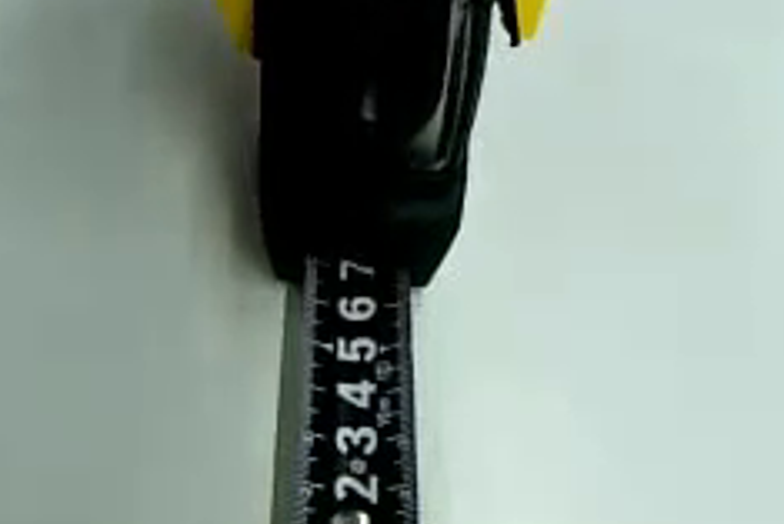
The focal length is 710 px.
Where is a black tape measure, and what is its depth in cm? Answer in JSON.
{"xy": [351, 498], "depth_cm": 12.3}
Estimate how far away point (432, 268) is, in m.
0.157
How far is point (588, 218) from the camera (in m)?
0.185
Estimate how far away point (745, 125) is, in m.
0.218
